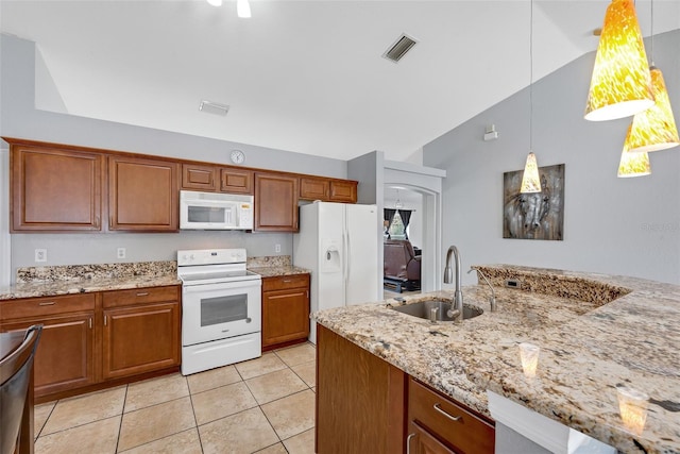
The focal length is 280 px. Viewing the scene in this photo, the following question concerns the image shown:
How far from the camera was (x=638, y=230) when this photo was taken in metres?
3.12

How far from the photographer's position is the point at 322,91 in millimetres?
3273

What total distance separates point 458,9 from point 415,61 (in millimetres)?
599

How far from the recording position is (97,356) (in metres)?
2.34

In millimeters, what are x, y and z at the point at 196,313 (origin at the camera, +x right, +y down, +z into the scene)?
(-1369, 819, 2705)

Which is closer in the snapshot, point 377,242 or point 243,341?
point 243,341

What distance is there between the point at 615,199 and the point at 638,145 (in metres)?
2.68

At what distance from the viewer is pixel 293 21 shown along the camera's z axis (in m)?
2.42

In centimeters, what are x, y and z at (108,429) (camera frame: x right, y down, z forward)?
(-161, 141, 198)

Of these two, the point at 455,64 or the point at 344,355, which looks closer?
the point at 344,355

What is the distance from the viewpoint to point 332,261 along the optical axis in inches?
136

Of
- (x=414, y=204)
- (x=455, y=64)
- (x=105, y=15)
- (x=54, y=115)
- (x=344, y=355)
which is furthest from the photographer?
(x=414, y=204)

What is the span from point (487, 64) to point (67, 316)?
4.84m

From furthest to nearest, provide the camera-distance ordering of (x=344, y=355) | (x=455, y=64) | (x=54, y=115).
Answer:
(x=455, y=64), (x=54, y=115), (x=344, y=355)

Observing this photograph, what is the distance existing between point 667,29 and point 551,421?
4.61m

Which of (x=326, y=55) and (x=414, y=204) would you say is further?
(x=414, y=204)

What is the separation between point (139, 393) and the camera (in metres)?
2.39

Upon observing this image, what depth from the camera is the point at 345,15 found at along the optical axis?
2.45 metres

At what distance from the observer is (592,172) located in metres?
3.44

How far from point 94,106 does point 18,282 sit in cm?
175

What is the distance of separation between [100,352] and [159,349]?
42cm

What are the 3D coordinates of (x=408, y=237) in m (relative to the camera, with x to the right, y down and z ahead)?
(2.63, 0.41, 10.91)

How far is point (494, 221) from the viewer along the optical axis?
170 inches
